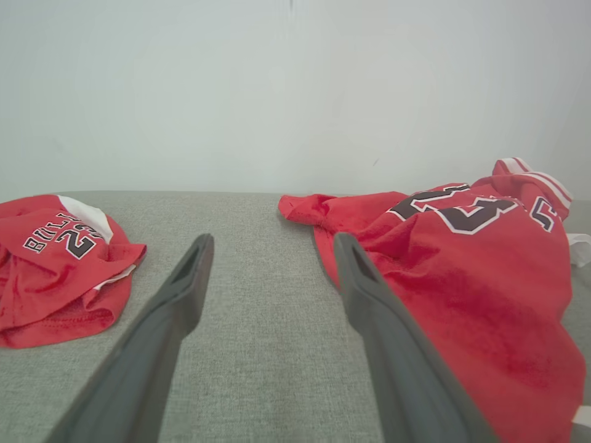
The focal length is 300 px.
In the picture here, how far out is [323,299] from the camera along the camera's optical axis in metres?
0.234

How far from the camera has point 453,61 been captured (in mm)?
532

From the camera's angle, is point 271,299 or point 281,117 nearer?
point 271,299

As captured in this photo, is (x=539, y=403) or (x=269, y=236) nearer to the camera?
(x=539, y=403)

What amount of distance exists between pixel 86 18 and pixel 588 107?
909 mm

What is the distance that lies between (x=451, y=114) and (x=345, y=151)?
205mm

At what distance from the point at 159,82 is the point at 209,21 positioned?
12.4cm

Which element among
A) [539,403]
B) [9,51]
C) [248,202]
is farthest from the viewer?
[9,51]

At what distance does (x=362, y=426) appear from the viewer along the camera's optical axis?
0.160 m

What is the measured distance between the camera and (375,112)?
0.555m

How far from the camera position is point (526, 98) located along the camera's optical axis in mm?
579

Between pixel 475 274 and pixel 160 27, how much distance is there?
20.87 inches

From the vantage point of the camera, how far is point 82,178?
0.530 m

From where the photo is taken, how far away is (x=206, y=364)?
178 millimetres

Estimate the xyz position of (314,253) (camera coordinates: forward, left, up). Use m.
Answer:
(0.286, -0.019, -0.032)

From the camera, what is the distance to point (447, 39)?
0.515 meters

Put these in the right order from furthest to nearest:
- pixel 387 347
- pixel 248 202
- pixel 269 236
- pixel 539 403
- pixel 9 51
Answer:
pixel 9 51
pixel 248 202
pixel 269 236
pixel 539 403
pixel 387 347

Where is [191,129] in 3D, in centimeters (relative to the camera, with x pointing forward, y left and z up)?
(52.2, 18.6, 16.4)

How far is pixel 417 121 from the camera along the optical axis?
572mm

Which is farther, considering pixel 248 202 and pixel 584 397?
pixel 248 202

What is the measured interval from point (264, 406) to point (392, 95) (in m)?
0.537

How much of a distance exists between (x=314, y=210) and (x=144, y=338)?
24.8cm

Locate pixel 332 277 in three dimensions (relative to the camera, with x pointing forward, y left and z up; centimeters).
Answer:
(25.3, -3.2, -4.8)
